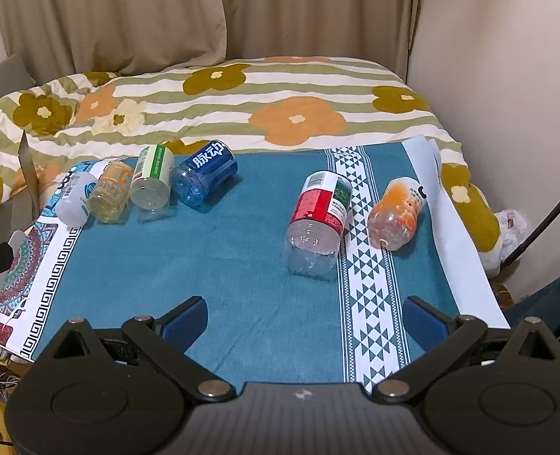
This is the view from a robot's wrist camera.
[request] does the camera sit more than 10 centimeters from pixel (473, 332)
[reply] No
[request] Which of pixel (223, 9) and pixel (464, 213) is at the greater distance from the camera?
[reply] pixel (223, 9)
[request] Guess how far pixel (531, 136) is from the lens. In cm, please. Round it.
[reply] 59
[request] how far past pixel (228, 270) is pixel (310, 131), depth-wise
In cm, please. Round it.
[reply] 50
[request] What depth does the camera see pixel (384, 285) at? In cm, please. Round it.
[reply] 34
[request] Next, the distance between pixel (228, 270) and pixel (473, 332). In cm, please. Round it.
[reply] 32
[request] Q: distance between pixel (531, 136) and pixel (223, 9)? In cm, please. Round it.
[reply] 124
